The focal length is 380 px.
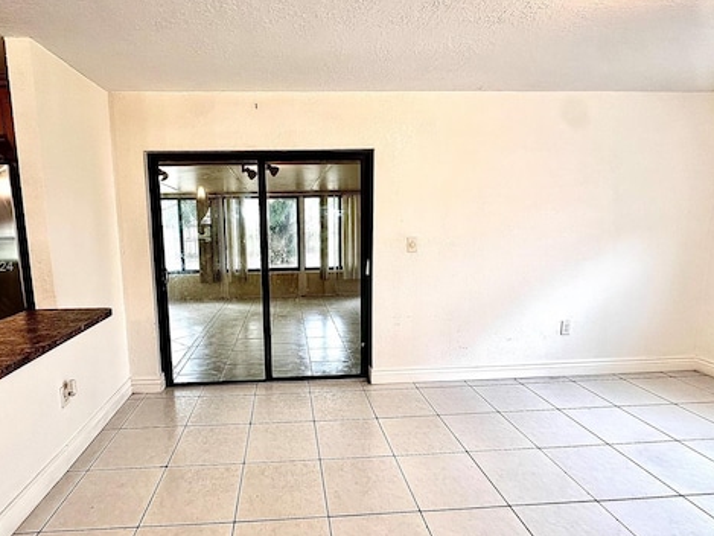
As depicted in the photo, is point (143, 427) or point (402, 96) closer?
point (143, 427)

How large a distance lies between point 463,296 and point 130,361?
9.05 ft

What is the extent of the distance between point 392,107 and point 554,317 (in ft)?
7.15

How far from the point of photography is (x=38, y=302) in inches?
75.4

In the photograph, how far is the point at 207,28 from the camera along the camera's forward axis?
5.89 feet

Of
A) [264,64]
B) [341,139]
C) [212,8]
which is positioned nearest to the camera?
[212,8]

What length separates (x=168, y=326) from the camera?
9.89 ft

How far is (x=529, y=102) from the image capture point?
3.17m

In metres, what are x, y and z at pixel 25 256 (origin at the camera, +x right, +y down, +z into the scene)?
(-1.88, -0.06, 1.93)

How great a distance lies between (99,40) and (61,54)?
35cm

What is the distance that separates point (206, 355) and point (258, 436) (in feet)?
4.73

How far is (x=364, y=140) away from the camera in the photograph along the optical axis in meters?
2.99

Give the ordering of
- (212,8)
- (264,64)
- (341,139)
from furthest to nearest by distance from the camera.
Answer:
(341,139), (264,64), (212,8)

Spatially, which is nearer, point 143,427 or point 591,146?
point 143,427

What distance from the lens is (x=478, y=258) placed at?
3.27m

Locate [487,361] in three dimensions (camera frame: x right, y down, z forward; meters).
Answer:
(1.07, 0.79, 3.41)

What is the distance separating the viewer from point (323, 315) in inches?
183

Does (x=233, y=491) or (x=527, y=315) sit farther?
(x=527, y=315)

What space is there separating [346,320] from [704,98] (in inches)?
139

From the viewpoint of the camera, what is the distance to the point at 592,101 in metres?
3.26

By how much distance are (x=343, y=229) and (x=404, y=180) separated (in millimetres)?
790

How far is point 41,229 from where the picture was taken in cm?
187

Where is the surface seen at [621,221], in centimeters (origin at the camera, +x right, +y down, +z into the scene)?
(210, -38, 343)
